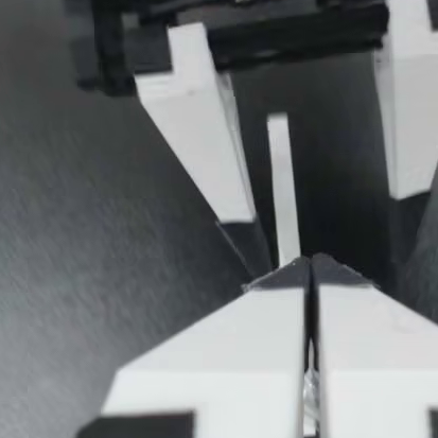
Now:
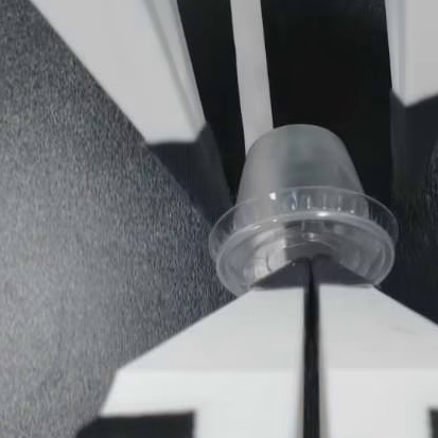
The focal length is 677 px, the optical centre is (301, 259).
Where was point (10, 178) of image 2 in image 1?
[114, 323]
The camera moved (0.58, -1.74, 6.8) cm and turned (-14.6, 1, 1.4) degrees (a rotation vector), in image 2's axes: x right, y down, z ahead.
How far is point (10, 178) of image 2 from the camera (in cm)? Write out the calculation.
Same point in image 1: (114, 323)
Lens distortion: small
Corrected for the turn = (114, 323) rotated by (14.6, -1, -1.4) degrees = (99, 154)
Disparity in x = 99 - 10 = 89 px
Pixels from centre = 99 - 301 = -202 px
Depth = (focal length × move right - pixels from centre × move ahead) / disparity = (677 × 0.58 - (-202) × 6.8) / 89 = (392.66 - (-1373.6)) / 89 = 1766.26 / 89 = 19.8 cm
